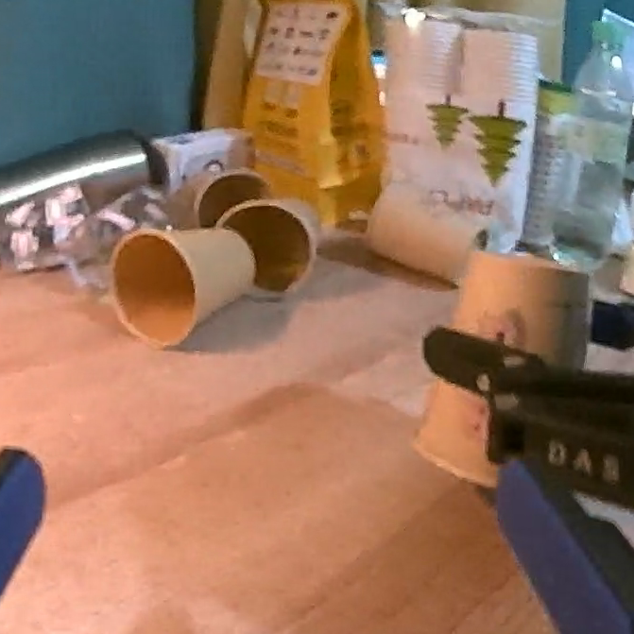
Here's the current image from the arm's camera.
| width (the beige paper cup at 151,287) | 91 mm. |
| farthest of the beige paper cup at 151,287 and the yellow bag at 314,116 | The yellow bag. |
